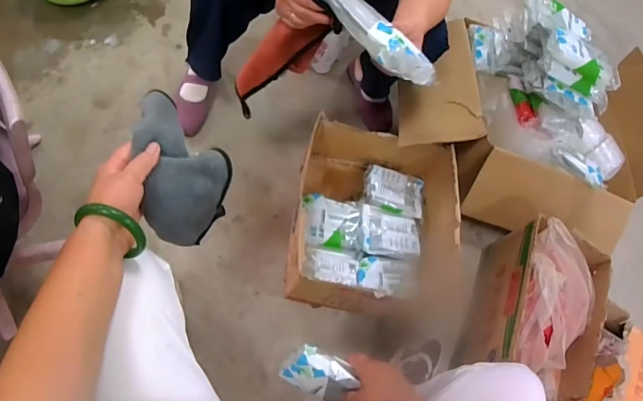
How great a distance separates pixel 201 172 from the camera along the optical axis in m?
0.500

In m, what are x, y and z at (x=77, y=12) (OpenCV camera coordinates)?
(-0.695, -0.593, 1.106)

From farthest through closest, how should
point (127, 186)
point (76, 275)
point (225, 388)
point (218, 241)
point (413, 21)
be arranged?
1. point (218, 241)
2. point (225, 388)
3. point (413, 21)
4. point (127, 186)
5. point (76, 275)

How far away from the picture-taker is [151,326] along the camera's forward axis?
1.440 ft

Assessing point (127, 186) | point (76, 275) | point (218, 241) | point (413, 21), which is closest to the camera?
point (76, 275)

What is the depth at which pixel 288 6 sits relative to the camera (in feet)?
1.999

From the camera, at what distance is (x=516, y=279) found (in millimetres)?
864

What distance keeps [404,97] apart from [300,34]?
431 millimetres

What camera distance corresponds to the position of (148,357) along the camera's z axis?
0.424 metres

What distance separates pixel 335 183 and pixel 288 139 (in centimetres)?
15.8

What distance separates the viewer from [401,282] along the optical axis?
3.250ft

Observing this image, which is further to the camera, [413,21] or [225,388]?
[225,388]

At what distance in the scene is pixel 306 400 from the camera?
853 mm

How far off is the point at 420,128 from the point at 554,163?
0.362m

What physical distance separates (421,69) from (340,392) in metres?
0.463

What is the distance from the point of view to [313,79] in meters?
1.174

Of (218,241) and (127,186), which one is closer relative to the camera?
(127,186)

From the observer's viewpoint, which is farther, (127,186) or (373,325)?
(373,325)

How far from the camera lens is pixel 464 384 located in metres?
0.532

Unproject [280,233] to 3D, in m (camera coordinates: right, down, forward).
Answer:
(-0.093, 0.075, 0.994)

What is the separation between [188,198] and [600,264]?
0.975 metres

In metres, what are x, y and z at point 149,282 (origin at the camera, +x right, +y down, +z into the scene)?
(-0.188, 0.090, 0.458)

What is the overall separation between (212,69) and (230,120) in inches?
6.59
